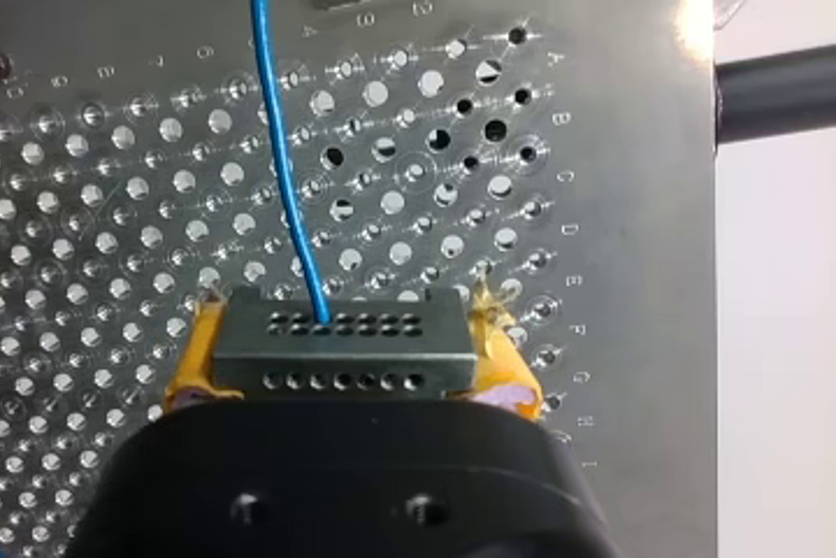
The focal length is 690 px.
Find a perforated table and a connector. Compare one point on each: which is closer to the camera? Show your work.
Perforated table: at (26, 233), depth ≈ 29.5 cm
Connector: at (344, 370), depth ≈ 11.6 cm
Comparison: 11.6 < 29.5
Closer to the camera: connector
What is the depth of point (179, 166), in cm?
27.5
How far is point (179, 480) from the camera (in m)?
0.076
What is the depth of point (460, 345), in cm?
11.6
